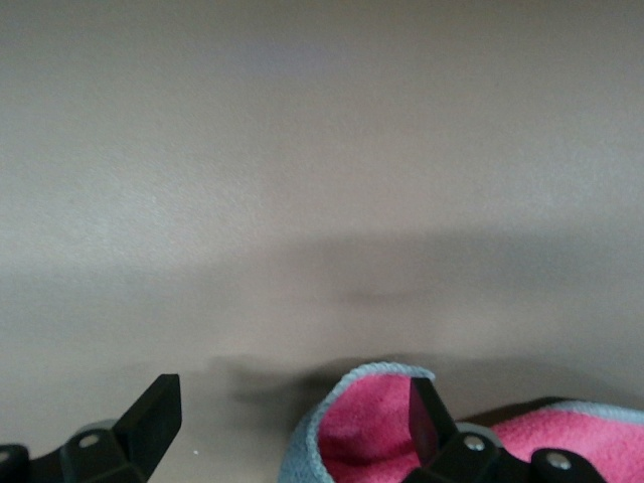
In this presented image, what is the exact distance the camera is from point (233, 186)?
0.173 meters

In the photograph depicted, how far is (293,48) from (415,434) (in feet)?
0.540

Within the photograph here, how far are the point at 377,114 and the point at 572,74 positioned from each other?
8.7cm

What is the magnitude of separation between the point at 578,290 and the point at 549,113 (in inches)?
3.12

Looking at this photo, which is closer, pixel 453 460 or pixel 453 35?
pixel 453 460

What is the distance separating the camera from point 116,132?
174 mm

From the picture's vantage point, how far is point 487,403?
0.567ft

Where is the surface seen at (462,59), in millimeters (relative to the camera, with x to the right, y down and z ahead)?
(61, -81, 170)

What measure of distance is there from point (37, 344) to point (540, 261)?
230 mm

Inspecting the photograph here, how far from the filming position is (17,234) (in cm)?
17.6

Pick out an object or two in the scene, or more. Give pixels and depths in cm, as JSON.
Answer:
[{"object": "towel", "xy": [372, 427], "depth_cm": 16.6}]

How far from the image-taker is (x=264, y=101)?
0.172 meters

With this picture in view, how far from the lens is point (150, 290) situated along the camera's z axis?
0.175 metres

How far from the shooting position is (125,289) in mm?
175

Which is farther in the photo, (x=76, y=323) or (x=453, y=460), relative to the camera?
(x=76, y=323)

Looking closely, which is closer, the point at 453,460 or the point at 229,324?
the point at 453,460

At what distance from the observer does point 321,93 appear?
6.76 inches

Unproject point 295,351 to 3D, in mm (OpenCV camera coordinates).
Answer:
(-13, 49, 174)
